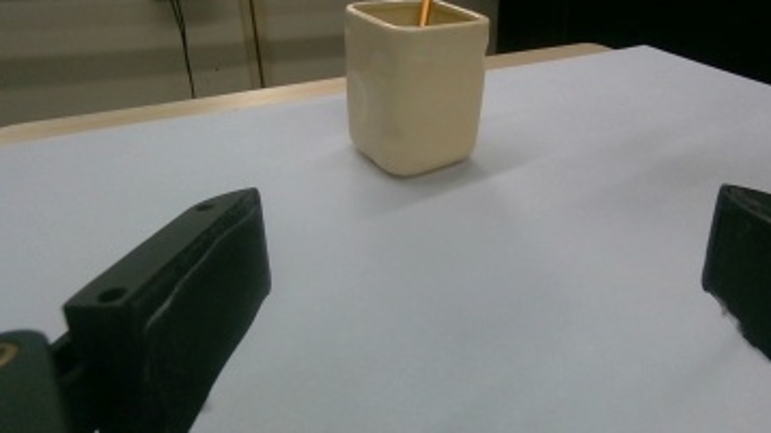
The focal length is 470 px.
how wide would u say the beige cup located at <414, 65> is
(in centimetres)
It measures about 9.6 cm.
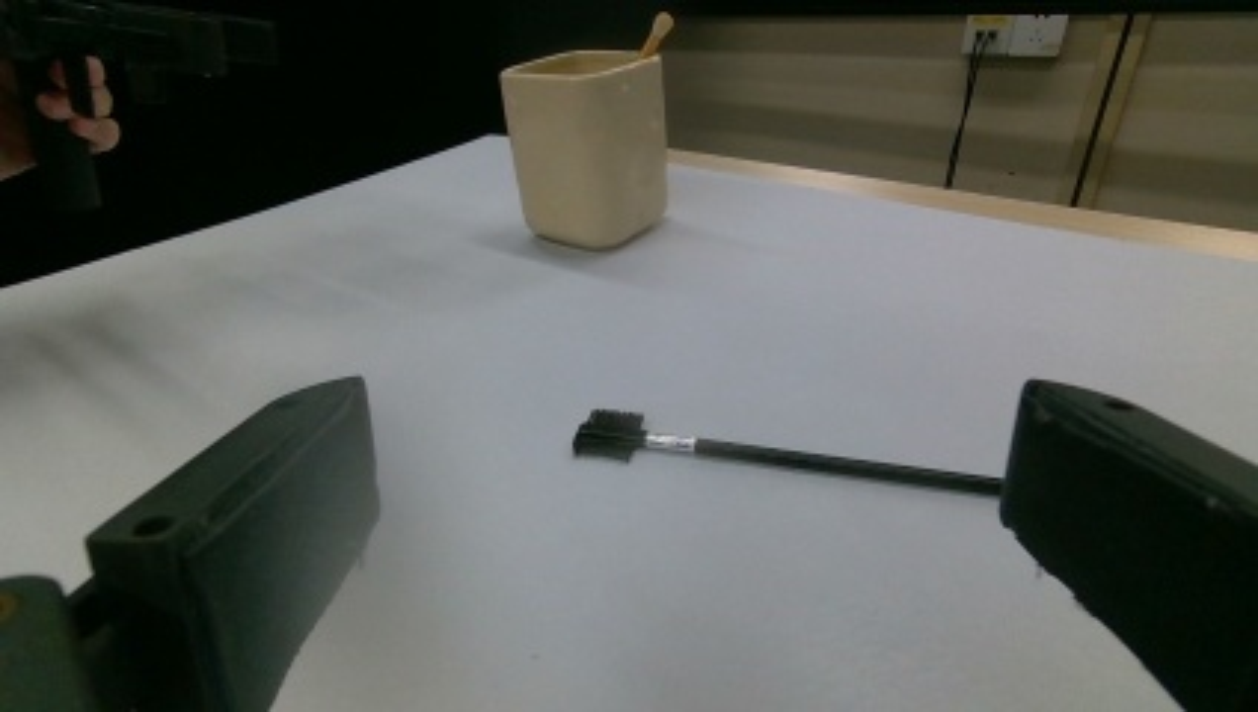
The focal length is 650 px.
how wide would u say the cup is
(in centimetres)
It measures about 9.8 cm.
